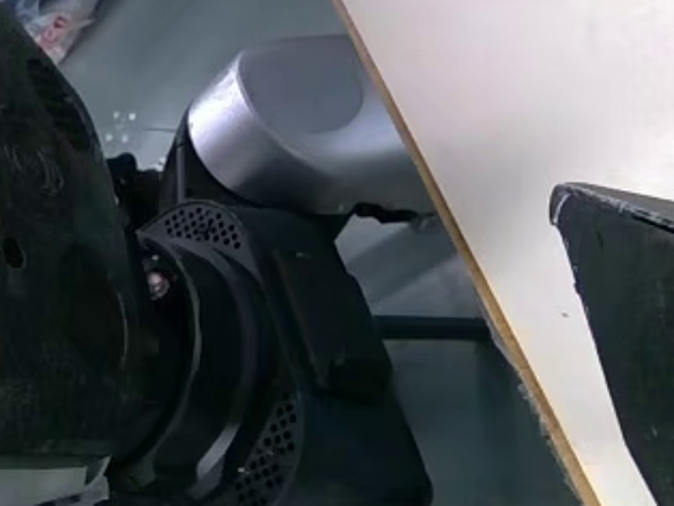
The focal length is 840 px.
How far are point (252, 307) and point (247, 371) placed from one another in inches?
1.03

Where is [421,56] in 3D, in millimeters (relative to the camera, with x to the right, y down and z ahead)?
(22, -52, 224)

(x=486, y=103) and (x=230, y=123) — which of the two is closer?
(x=486, y=103)

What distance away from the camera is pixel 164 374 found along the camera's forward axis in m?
0.288

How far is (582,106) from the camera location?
7.66 inches

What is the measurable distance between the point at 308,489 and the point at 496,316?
13.9cm

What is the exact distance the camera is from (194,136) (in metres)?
0.409

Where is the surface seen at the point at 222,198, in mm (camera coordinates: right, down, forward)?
(-55, -26, 400)

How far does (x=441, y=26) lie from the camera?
0.222 meters

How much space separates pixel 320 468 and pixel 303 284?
7.3 cm

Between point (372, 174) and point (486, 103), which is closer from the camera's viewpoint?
point (486, 103)

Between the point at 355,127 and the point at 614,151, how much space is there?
21.9 centimetres

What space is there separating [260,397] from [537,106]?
0.537 ft

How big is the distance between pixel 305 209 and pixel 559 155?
214 mm

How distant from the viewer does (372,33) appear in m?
0.236

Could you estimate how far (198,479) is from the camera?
0.313m

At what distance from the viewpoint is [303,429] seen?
30.8cm

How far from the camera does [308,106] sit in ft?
1.300

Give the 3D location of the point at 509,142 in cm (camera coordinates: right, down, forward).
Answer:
(4.0, -2.6, 20.3)

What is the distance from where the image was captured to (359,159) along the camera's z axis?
39.3 cm
